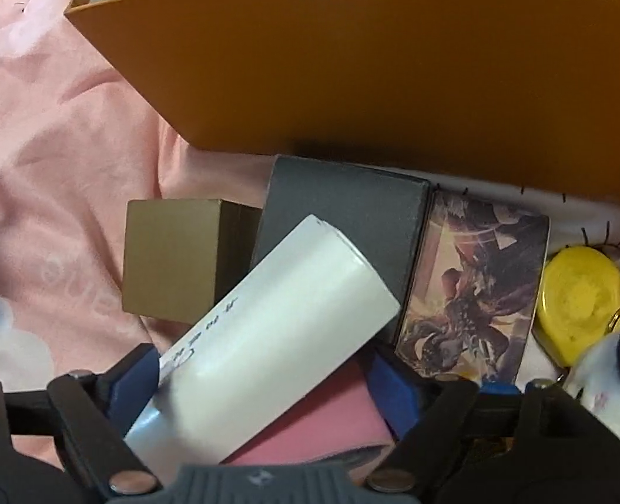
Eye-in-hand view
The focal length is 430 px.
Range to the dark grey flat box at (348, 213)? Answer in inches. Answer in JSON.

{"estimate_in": 7.4}

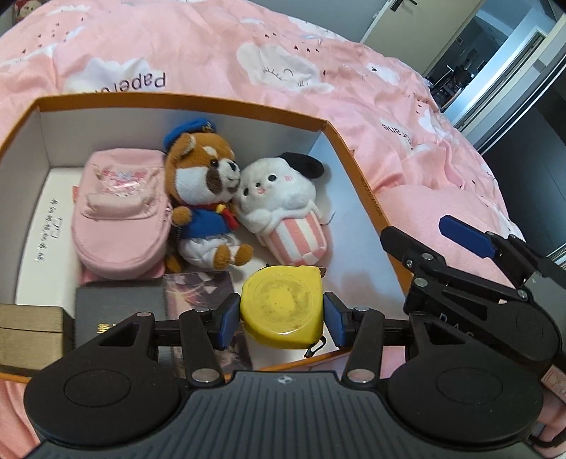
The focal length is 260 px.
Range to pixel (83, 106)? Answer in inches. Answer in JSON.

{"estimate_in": 6.2}

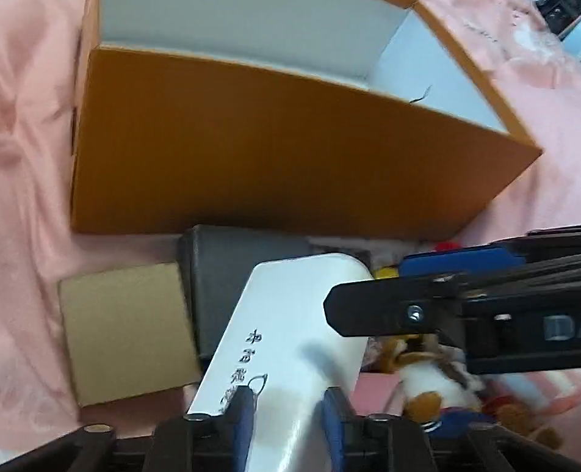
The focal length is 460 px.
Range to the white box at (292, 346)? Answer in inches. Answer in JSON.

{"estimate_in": 6.5}

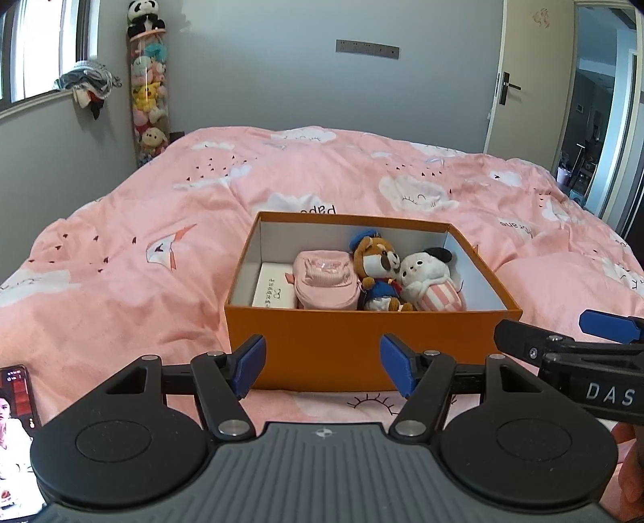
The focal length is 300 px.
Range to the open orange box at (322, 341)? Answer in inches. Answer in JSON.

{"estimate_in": 10.4}

